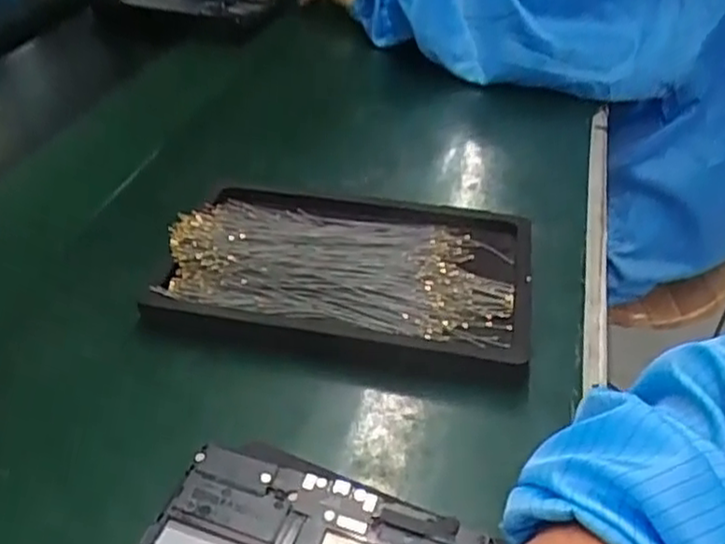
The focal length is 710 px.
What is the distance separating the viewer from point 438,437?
0.394 metres

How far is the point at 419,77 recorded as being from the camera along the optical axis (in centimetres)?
71.5

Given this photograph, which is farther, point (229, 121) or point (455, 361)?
point (229, 121)

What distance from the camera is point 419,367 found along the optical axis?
1.408 feet

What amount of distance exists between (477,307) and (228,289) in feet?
0.537

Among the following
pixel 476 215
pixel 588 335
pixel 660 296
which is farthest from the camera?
pixel 660 296

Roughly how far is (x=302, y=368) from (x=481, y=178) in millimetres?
265

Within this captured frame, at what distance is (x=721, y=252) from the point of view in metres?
0.886

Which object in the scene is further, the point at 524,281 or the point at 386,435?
the point at 524,281

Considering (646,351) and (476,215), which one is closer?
(476,215)

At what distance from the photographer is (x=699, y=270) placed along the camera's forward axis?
0.890 m

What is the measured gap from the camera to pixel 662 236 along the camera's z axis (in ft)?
2.677

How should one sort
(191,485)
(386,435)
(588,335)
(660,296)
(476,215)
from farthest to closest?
(660,296) → (476,215) → (588,335) → (386,435) → (191,485)

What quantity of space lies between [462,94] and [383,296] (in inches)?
12.51

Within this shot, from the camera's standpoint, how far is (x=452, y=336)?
440mm

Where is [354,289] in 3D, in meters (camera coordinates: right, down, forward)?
(-0.005, 0.011, 0.464)

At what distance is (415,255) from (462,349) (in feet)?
0.273

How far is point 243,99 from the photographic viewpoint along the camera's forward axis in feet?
3.111

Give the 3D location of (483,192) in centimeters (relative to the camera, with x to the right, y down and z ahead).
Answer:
(10.1, -6.7, 60.1)

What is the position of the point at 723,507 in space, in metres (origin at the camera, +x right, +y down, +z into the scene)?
(0.122, 0.079, 0.244)

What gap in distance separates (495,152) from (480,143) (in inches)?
0.95

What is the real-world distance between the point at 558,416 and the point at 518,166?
0.292m

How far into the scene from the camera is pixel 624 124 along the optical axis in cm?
71.1
